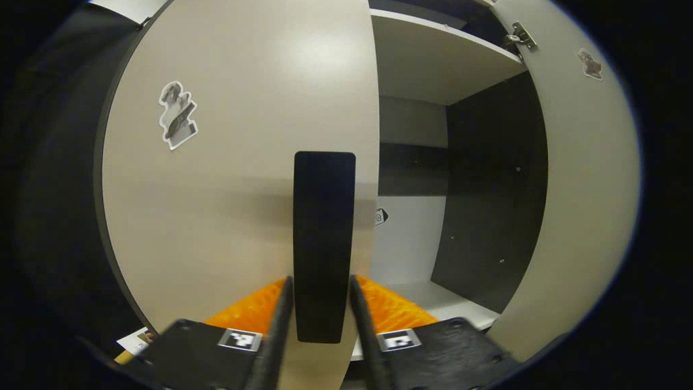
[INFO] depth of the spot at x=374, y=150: 5 in
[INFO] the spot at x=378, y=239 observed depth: 18 in
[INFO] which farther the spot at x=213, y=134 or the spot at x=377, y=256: the spot at x=377, y=256
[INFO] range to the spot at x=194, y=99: 4 in
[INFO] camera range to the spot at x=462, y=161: 15 in
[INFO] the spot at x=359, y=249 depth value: 6 in
